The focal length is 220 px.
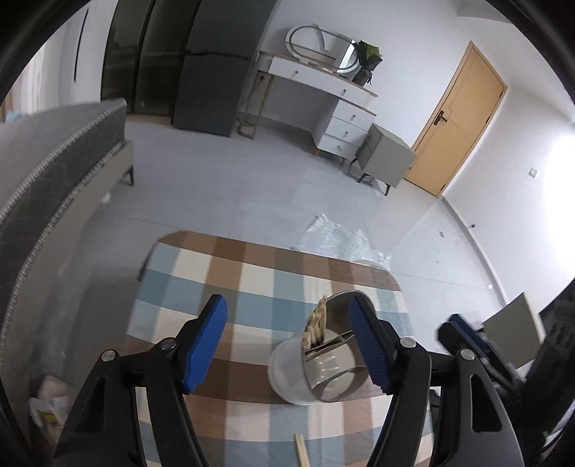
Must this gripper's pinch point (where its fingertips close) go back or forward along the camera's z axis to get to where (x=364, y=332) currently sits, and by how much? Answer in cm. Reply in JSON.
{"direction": "back", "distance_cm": 3.7}

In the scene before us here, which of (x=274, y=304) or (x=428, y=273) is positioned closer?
(x=274, y=304)

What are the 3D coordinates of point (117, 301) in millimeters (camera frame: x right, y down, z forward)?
(-557, 187, 557)

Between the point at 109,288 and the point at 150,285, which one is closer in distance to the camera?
the point at 150,285

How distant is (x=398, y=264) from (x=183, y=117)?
70.28 inches

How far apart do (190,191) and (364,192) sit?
1297 mm

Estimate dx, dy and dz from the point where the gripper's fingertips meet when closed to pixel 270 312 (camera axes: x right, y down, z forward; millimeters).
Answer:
(-28, 83, 244)

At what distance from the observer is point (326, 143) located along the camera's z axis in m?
1.654

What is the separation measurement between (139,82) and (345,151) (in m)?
1.824

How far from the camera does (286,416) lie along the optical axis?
26.0cm

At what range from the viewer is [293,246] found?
1.002m

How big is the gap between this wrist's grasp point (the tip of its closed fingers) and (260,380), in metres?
0.236

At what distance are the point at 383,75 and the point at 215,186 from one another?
185.8 cm

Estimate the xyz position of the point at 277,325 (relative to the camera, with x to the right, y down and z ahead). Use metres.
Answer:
(-0.016, 0.137, 0.362)

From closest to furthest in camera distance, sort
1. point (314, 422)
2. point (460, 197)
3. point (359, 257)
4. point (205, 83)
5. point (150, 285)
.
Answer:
1. point (314, 422)
2. point (150, 285)
3. point (359, 257)
4. point (205, 83)
5. point (460, 197)

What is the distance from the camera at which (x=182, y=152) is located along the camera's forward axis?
1.211m

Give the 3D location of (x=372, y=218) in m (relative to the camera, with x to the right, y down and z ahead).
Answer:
(0.590, -0.184, 1.437)

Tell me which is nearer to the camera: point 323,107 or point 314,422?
point 314,422

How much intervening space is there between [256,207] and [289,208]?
18.4 cm

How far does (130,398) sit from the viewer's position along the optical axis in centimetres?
5.5

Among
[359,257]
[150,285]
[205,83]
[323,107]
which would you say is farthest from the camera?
[323,107]

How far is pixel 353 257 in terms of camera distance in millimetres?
1024

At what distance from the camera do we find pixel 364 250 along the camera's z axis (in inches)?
43.04

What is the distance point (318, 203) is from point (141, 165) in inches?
42.62

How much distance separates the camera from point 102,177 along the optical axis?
592 mm

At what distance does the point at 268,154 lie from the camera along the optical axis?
5.026 ft

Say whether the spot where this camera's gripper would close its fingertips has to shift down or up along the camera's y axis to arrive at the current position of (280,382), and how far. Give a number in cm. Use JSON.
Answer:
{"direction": "down", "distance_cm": 14.8}
